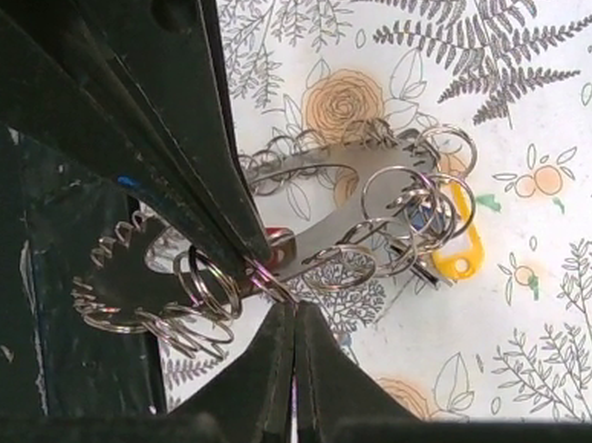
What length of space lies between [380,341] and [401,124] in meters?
0.101

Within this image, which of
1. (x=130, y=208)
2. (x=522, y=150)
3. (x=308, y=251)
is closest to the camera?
(x=308, y=251)

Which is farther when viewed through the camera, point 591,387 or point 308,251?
point 591,387

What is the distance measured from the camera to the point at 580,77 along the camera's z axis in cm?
26.2

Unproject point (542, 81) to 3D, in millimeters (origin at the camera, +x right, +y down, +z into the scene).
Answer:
(109, -62, 266)

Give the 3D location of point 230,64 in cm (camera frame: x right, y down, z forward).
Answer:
(-3.4, -8.0, 31.0)

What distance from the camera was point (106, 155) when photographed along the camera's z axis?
0.389 feet

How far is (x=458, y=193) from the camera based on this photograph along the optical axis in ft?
0.883

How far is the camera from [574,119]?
260 millimetres

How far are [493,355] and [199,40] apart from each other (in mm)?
201

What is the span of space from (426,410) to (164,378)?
12.8 centimetres

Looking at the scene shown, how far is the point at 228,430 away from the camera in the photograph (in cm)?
7.2

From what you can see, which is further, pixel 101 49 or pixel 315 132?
pixel 315 132

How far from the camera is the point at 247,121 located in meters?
0.303

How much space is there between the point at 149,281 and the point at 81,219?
158 mm

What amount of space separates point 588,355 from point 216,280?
0.555 feet

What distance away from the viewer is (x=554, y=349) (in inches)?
9.86

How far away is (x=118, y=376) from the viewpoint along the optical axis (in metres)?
0.306

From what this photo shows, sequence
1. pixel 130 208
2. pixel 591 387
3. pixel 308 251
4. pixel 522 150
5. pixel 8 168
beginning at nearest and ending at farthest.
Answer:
pixel 308 251, pixel 591 387, pixel 522 150, pixel 130 208, pixel 8 168

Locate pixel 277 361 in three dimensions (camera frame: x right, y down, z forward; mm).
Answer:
(-3, 24, 101)

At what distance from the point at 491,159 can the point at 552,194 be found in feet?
0.099

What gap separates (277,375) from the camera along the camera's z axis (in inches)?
3.73

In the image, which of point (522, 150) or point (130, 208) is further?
point (130, 208)
